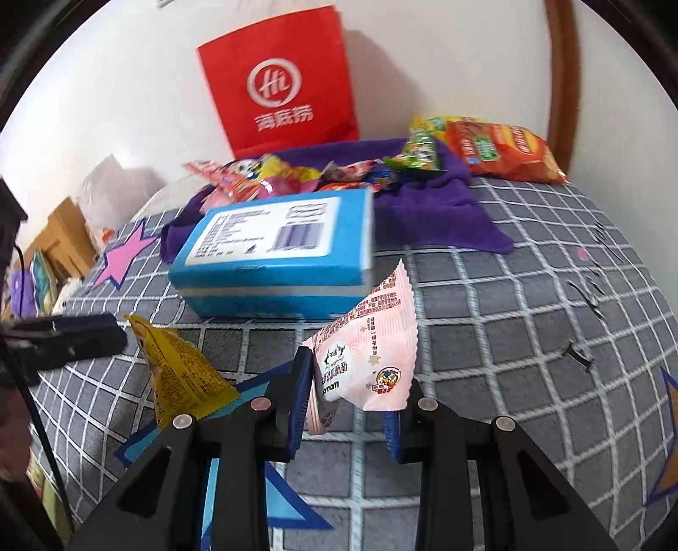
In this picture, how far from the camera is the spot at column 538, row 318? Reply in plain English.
15.8 cm or so.
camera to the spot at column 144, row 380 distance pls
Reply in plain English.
16.5 cm, roughly.
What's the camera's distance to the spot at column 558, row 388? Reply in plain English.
It's roughly 11.9 cm from the lens.
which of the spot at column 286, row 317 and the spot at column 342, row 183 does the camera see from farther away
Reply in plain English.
It's the spot at column 342, row 183.
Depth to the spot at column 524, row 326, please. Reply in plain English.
It's about 15.6 cm away.
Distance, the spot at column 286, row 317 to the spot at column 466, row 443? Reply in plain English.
Just about 15.2 cm.
